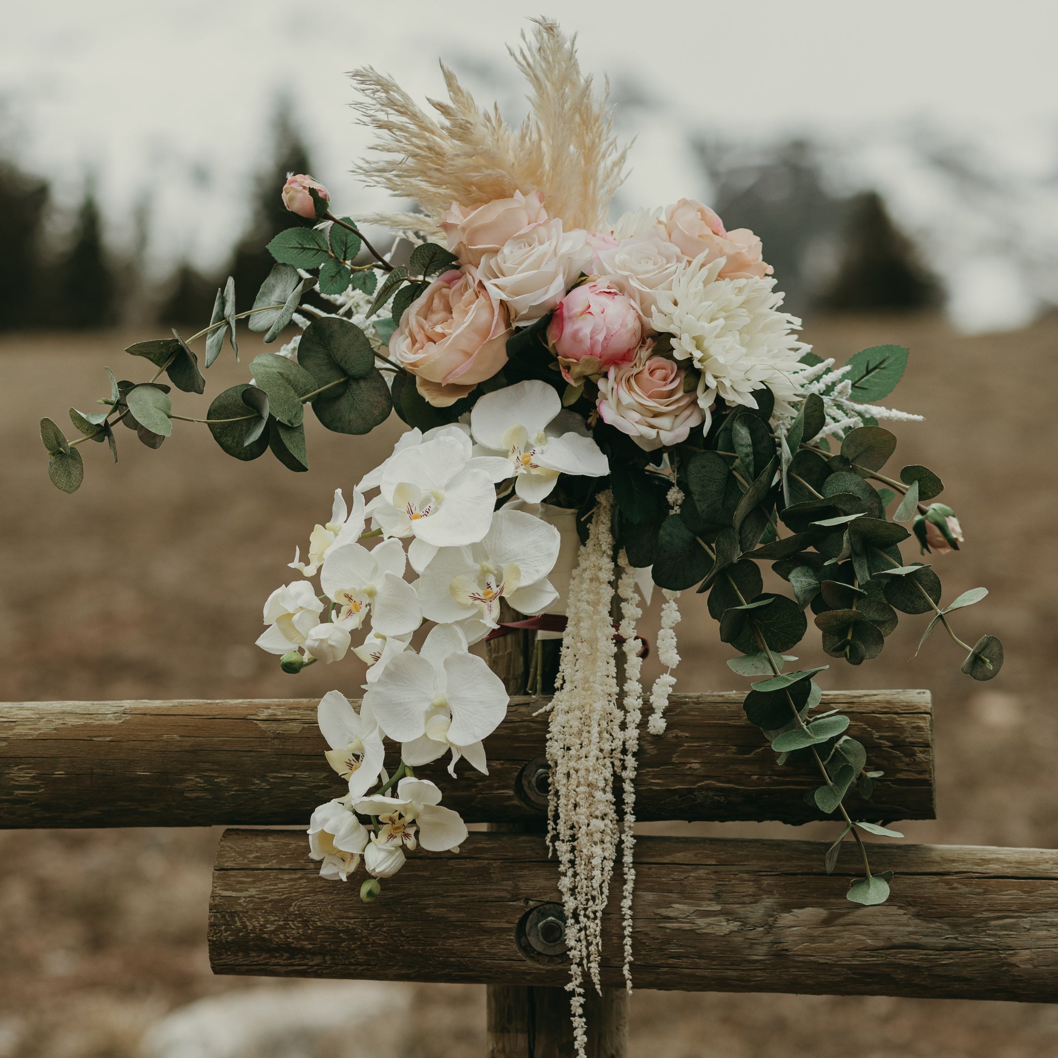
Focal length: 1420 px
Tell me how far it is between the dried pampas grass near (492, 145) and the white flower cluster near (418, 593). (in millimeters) My estimate is 322 millimeters.
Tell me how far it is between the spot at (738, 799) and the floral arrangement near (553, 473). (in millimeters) My estimate is 311 millimeters.
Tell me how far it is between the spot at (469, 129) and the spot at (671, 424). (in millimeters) My estimate is 251 millimeters.
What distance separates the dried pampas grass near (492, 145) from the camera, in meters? I'd say 1.000 meters.
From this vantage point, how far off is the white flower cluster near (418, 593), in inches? The depth is 37.3 inches.
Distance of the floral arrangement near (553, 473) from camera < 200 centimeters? yes
